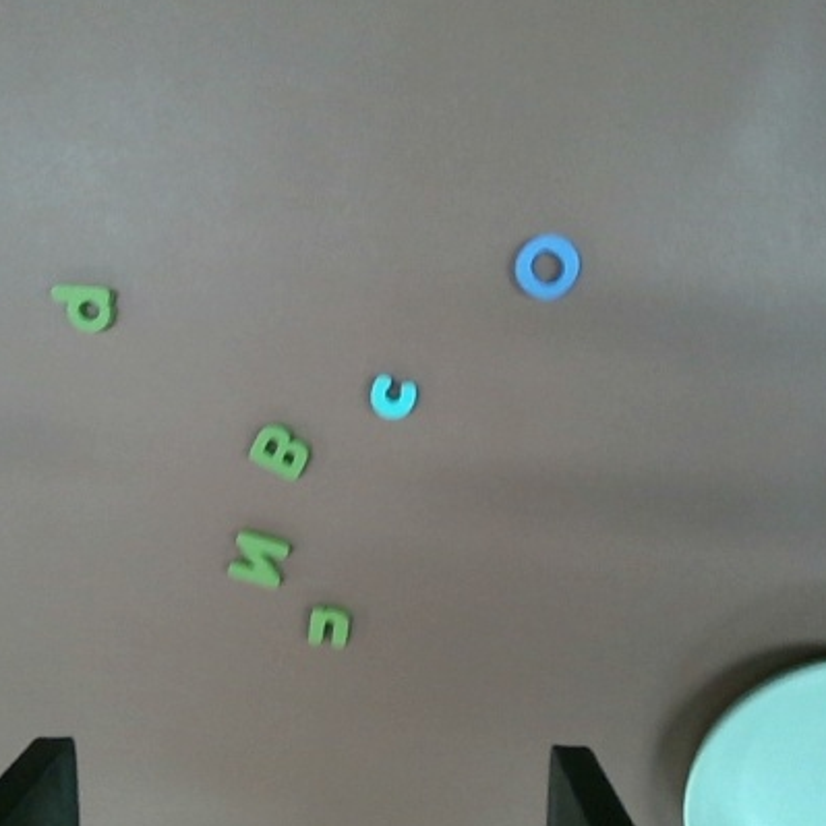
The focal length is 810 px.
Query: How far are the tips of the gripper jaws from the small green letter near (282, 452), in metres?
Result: 0.310 meters
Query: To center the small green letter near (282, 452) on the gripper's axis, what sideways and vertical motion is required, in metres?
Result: left: 0.037 meters; up: 0.052 meters
